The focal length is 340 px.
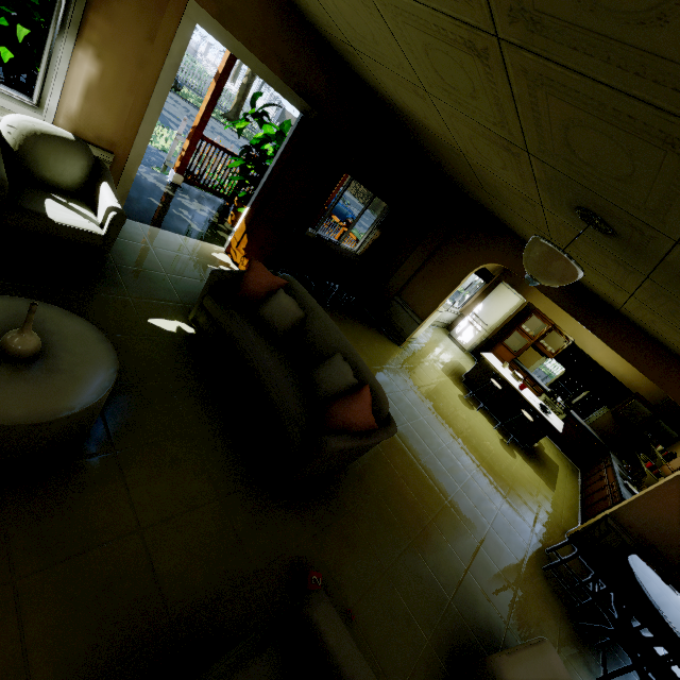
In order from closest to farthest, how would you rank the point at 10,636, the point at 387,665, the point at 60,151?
the point at 10,636 → the point at 387,665 → the point at 60,151

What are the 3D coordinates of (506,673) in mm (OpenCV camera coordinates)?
(1050, 2103, 2146)

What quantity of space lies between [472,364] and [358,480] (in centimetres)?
752

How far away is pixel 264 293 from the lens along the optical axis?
127 inches

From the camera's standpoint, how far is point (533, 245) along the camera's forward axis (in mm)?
2486

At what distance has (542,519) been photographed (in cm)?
509

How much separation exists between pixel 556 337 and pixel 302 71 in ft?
29.5

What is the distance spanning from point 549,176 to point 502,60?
3.48 ft

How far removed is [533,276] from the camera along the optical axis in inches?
101

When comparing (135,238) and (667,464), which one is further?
(667,464)

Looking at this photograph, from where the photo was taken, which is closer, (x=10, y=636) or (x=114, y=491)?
(x=10, y=636)

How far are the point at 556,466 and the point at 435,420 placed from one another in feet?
14.0

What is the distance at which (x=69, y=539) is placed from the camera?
1.63 meters

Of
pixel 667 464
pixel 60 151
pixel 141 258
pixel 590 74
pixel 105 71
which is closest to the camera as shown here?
pixel 590 74

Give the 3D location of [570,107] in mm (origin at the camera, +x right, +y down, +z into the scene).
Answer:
(1000, -1009, 1478)

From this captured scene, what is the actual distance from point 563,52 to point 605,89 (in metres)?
0.20

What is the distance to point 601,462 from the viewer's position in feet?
25.9

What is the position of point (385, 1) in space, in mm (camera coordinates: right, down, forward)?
(249, -1868, 1877)

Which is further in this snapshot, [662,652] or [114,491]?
[662,652]

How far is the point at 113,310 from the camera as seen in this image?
2855 mm

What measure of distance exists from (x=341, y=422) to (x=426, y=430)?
2.71 metres

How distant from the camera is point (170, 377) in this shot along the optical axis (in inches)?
107

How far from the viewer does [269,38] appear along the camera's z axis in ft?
11.3
